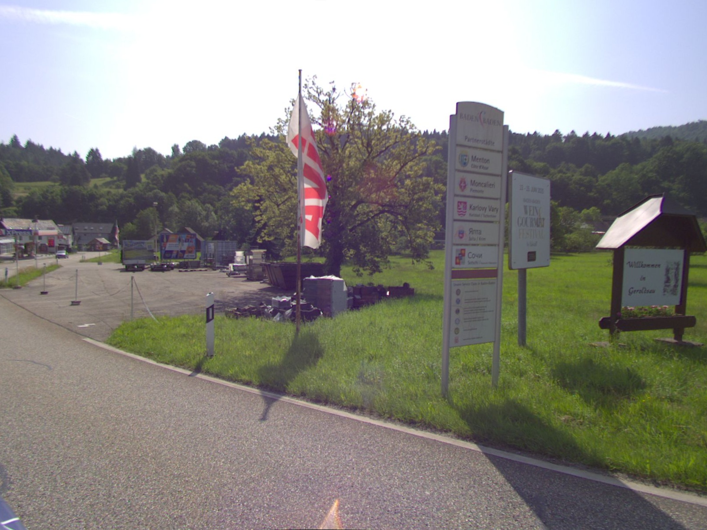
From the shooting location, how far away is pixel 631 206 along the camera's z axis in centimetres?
834

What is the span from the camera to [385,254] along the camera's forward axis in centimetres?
2068

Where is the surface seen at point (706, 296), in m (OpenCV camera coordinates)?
(19.56, 1.67, 25.92)

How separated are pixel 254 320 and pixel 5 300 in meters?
15.0

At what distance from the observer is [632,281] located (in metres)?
8.05

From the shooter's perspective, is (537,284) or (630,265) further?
(537,284)

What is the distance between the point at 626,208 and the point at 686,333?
2589 millimetres

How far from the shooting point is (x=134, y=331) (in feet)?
33.7

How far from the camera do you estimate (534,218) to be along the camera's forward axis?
79.0 m

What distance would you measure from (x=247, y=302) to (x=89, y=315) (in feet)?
20.5

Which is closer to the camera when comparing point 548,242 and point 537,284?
point 537,284

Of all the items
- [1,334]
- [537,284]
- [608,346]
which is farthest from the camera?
[537,284]

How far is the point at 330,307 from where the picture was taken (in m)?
12.0

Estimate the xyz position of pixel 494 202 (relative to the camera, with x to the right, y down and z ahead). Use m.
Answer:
(1.62, -0.71, 5.23)

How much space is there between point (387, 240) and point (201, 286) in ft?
38.2

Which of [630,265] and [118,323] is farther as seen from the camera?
[118,323]

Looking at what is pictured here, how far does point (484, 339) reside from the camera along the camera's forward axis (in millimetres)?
7931

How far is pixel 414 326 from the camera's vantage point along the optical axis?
9.80 metres

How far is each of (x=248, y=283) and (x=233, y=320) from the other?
59.9 feet

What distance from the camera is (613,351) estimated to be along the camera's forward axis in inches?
278

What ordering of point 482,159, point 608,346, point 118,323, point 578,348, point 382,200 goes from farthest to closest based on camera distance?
point 382,200 > point 118,323 > point 578,348 > point 608,346 > point 482,159

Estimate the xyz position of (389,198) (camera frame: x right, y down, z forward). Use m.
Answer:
(1.91, -3.43, 23.52)

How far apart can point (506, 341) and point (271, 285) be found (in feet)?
61.8
